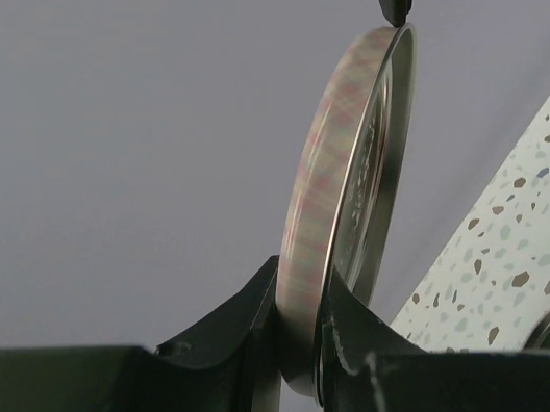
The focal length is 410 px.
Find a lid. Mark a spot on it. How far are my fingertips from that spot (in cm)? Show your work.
Where the fingertips would meet: pixel (302, 264), depth ~ 14.8 cm
Lid: pixel (341, 209), depth ~ 9.2 cm
Forward = object depth - fingertip depth = 9.2 - 14.8 = -5.6 cm
Right of the fingertips ~ 1.2 cm
Down from the fingertips ~ -2.2 cm
Total distance = sqrt(forward**2 + right**2 + down**2) = sqrt((-5.6)**2 + 1.2**2 + (-2.2)**2) = 6.1 cm
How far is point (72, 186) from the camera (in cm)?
50.7
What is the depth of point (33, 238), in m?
0.520
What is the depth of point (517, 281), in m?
0.408
